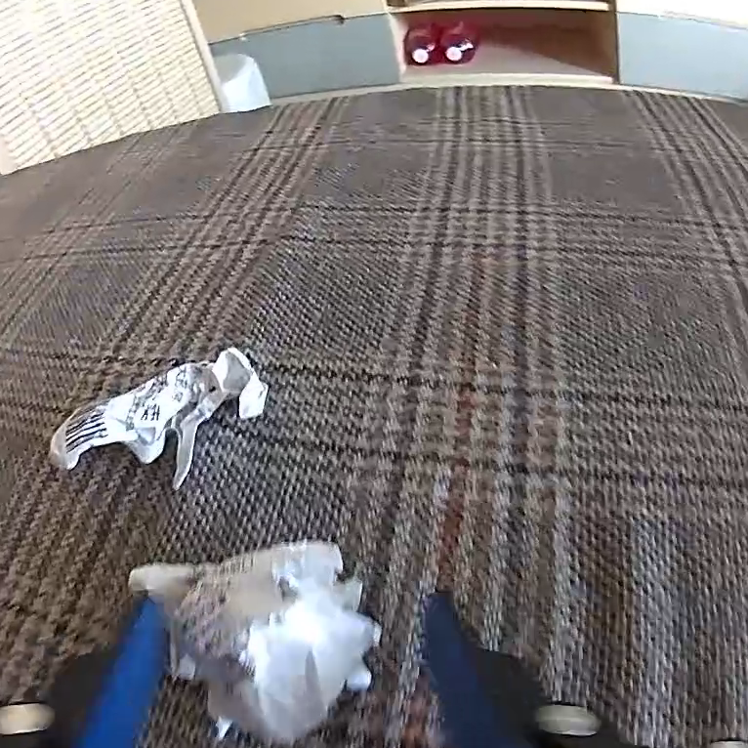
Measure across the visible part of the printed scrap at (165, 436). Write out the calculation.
Physical span ≈ 3.1 cm
Endpoints: (140, 384), (186, 479)
Span in pixels = √((186 - 140)² + (479 - 384)²) = 106 px
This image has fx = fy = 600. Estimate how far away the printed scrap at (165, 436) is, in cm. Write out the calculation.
Depth = focal length · physical span / span in pixels = 600 · 3.1 / 106 = 17.5 cm
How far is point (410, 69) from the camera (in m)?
1.18
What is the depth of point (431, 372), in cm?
18.2
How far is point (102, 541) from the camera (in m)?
0.18
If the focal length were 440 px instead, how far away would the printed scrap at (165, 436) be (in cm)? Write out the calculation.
Depth = focal length · physical span / span in pixels = 440 · 3.1 / 106 = 12.9 cm
